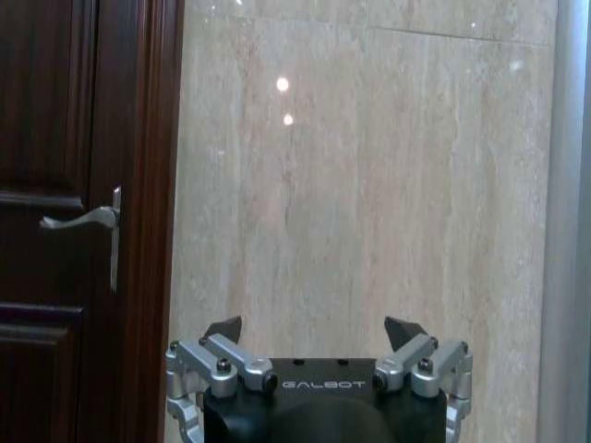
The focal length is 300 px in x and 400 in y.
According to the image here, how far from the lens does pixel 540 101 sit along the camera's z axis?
0.396m

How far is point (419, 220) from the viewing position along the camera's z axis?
39.5cm

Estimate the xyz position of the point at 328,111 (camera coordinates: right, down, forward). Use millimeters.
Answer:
(39, -115, 395)

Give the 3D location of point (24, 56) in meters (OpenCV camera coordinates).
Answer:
(-0.451, -0.210, 0.491)

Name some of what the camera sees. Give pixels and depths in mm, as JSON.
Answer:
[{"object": "door", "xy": [55, 222], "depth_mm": 439}, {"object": "stone wall", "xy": [369, 185], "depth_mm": 395}]

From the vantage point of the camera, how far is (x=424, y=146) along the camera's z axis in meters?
0.395

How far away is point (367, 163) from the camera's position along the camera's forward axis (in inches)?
15.54

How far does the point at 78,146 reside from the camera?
0.489m

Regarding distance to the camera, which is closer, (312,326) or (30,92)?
(312,326)

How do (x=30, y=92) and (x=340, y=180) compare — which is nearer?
(x=340, y=180)

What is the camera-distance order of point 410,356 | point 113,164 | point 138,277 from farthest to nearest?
1. point 113,164
2. point 138,277
3. point 410,356

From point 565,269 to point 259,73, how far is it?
428mm

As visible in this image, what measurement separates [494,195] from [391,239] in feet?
0.476

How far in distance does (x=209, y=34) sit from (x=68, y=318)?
16.15 inches

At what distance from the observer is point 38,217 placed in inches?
19.20

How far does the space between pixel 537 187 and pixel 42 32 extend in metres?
0.773

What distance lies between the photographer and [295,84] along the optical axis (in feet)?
1.297

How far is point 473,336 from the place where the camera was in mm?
394
